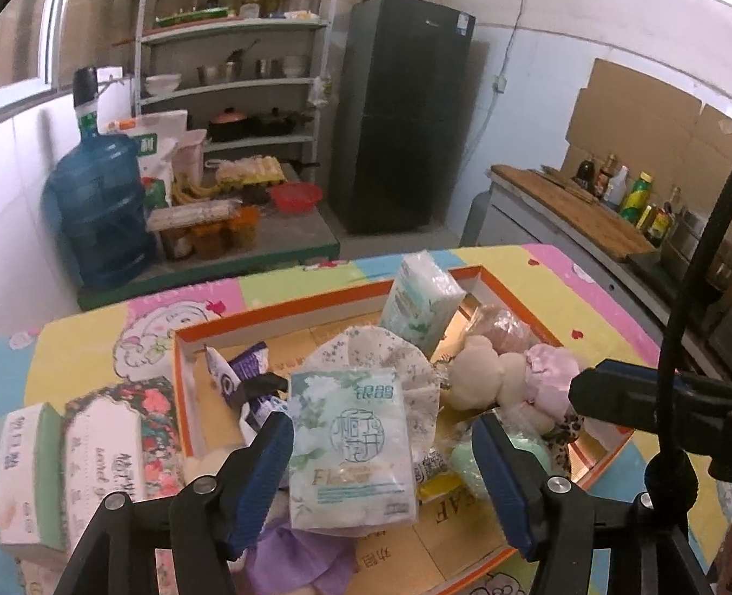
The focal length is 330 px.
Prompt: Please report the distance between the lens and point (555, 394). Round it.
Response: 18 centimetres

Prompt: Find the distance between point (421, 415) and the camera. Round it.
Response: 17 centimetres

Prompt: Roughly how far is point (421, 415) from point (144, 340) in the actual scene? Round it.
Response: 25 centimetres

Prompt: Depth reading at point (450, 62)? Round it.
Response: 150 centimetres

Prompt: As seen in the photo, which lies farther from the camera: point (325, 85) or point (144, 340)?
Response: point (325, 85)

Prompt: Which sits in front relative to the camera, point (336, 429) or point (551, 69)?
Response: point (336, 429)

